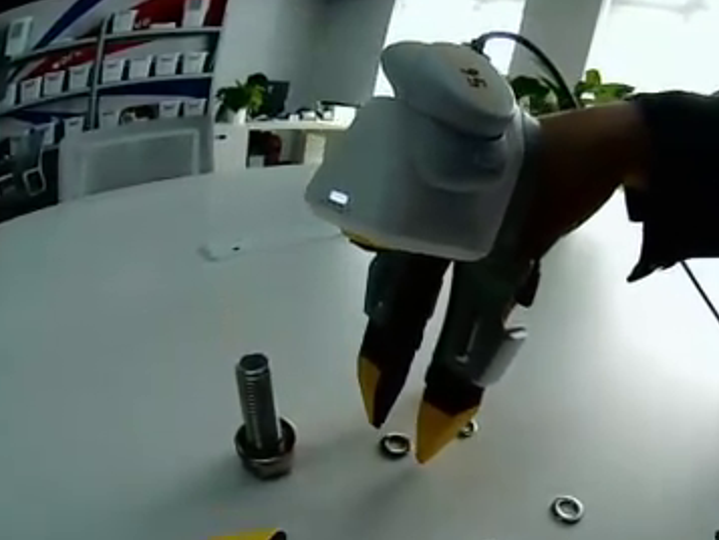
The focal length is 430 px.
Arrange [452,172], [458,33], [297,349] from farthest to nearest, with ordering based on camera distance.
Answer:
1. [458,33]
2. [297,349]
3. [452,172]

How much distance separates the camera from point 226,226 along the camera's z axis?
0.638 metres

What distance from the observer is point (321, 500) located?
0.201 metres

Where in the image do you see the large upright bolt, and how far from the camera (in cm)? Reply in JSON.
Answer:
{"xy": [258, 408], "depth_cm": 20.3}

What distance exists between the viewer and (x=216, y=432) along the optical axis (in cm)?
24.5

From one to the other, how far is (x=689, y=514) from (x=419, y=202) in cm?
24.6

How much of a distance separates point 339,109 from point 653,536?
4055 mm

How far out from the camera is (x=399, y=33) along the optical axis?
407.5 cm

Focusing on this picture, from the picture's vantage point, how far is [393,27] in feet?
13.542

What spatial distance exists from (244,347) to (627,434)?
0.993 feet

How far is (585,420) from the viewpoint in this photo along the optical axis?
0.262m

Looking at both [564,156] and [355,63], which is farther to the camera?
[355,63]

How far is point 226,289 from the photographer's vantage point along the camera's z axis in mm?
438

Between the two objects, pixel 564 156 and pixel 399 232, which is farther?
pixel 564 156

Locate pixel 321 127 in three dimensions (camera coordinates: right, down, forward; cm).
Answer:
(-32.0, -102.0, 299.0)

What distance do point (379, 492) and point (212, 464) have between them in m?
0.099

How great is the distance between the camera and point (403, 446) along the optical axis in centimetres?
23.8

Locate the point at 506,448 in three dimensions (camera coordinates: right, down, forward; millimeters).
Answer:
(89, 111, 238)
